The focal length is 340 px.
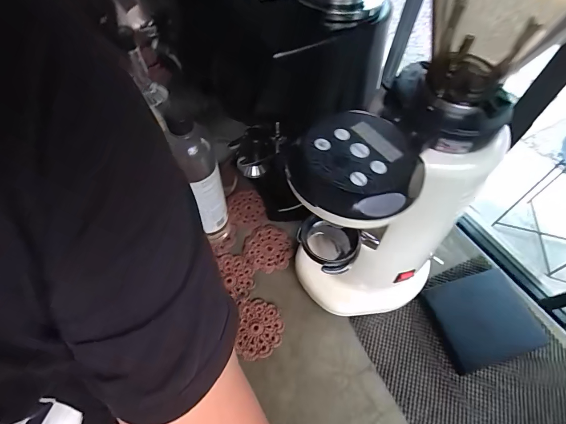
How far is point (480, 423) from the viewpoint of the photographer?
0.477 metres

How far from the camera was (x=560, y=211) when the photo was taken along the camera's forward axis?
1.676m

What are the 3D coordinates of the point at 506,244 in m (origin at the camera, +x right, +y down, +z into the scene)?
(1.084, 0.157, 1.639)

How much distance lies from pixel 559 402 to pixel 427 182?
0.438 metres

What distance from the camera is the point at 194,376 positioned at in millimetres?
218

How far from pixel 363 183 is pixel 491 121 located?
13.3 cm

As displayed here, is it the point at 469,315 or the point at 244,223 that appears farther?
the point at 244,223

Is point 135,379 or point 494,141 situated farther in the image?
point 494,141

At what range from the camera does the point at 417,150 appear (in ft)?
0.979

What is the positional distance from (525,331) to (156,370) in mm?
570

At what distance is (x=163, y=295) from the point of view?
0.608 ft

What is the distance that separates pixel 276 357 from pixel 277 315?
6.1 centimetres

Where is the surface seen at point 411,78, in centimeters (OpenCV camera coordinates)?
(12.6, -13.1, 33.0)

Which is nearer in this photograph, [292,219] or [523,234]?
[292,219]

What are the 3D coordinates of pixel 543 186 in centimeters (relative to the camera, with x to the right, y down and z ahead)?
(133.4, -12.9, 173.1)

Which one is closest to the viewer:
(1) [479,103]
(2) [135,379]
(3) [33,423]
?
(2) [135,379]

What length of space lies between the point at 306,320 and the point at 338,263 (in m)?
0.185

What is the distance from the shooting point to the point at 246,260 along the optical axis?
58.5 centimetres

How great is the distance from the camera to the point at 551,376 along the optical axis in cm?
51.1

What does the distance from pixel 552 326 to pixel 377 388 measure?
31.2cm

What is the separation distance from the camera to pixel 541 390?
0.503 m

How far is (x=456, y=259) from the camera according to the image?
61.1 cm

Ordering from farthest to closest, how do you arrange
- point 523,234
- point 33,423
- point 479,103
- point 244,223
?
point 523,234 → point 244,223 → point 479,103 → point 33,423
